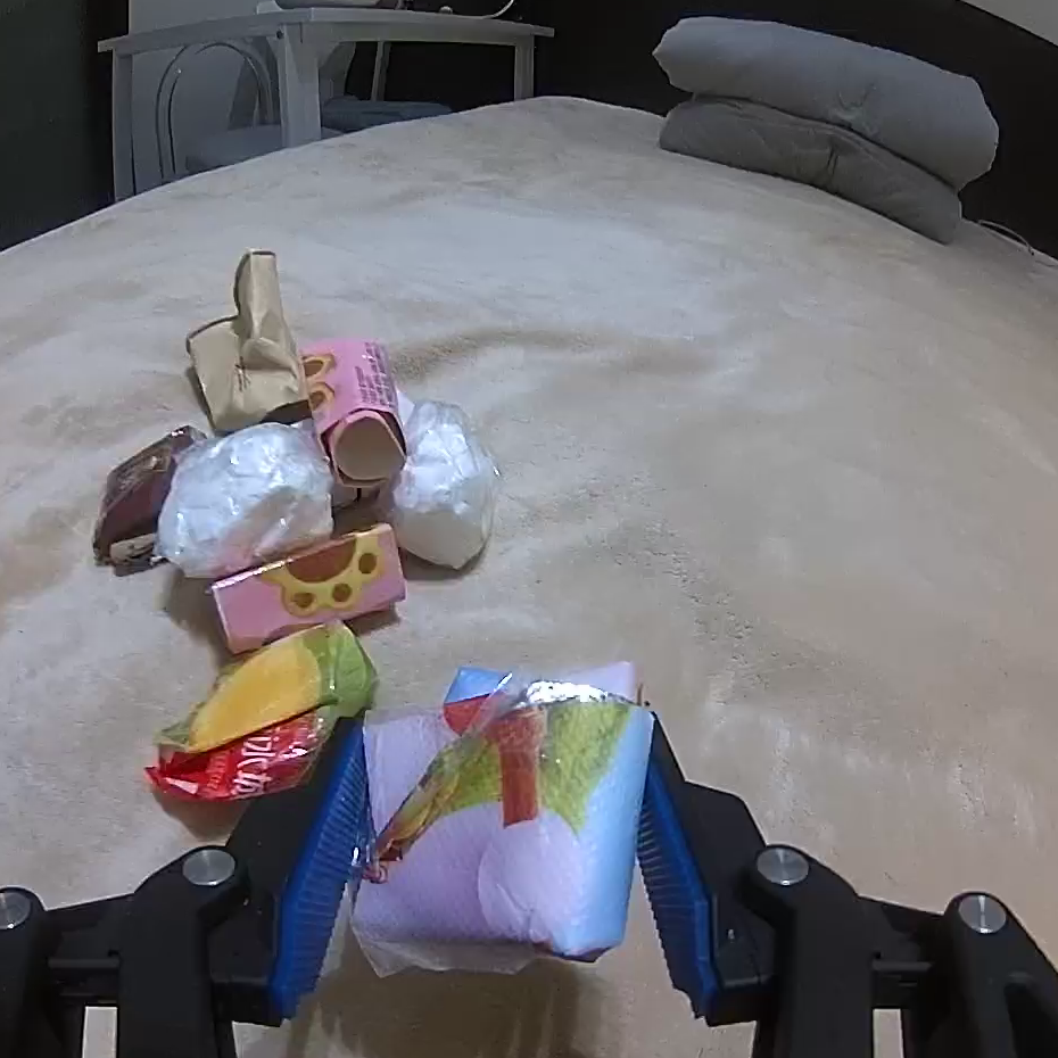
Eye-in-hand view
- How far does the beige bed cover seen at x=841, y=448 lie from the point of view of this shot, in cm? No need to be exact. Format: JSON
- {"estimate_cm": 34}
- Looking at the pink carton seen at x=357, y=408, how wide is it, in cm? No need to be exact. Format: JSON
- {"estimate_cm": 3}
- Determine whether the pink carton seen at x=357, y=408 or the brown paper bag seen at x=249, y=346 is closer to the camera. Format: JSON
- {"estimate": "pink carton"}
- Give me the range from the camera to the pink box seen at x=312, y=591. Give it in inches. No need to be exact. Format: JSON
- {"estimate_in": 8}
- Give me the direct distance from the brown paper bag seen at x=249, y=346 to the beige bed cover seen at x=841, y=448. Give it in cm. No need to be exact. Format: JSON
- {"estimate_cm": 31}
